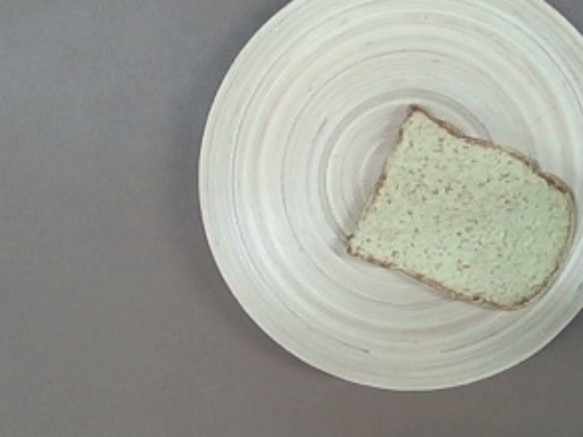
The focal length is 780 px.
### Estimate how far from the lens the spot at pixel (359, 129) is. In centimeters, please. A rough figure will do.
57 centimeters

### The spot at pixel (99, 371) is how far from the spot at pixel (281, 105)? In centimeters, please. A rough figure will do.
25 centimeters

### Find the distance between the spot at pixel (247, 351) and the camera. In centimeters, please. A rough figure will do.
61 centimeters

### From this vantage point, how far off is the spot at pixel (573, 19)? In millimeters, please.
563 millimeters

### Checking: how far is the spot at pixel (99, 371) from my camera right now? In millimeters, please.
614 millimeters

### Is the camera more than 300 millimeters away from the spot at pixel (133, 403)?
Yes

